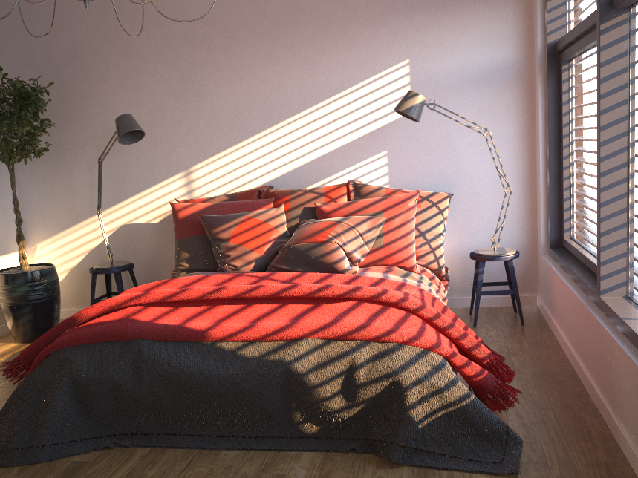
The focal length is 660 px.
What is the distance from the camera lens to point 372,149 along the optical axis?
4955 millimetres

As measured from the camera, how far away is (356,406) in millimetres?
2775

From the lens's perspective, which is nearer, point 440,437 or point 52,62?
point 440,437

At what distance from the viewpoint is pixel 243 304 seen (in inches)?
127

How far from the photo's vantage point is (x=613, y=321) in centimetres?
291

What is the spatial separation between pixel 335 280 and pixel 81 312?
130 cm

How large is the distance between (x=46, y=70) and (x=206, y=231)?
2093 mm

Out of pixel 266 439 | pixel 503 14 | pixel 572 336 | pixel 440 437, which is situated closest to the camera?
pixel 440 437

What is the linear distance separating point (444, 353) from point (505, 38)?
9.11ft

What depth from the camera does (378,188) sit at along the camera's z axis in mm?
4744

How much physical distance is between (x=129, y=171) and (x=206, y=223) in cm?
122

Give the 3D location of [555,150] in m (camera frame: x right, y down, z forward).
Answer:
(1.61, -0.61, 4.49)

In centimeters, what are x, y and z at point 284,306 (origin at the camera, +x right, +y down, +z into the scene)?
(-16, 33, 317)

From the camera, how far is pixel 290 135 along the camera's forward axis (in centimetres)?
505

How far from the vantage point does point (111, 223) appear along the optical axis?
17.8ft

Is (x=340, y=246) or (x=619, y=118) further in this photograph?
(x=340, y=246)

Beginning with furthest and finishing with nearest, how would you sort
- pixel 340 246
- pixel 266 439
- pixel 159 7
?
pixel 159 7 → pixel 340 246 → pixel 266 439

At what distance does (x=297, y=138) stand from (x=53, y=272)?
210 cm

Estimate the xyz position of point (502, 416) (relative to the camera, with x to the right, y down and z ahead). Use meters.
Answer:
(0.85, 0.82, 3.00)

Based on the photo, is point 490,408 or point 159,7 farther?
point 159,7

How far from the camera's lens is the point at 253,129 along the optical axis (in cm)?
509

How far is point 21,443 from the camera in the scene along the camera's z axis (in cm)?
292

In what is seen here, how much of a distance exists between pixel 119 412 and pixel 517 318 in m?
2.82
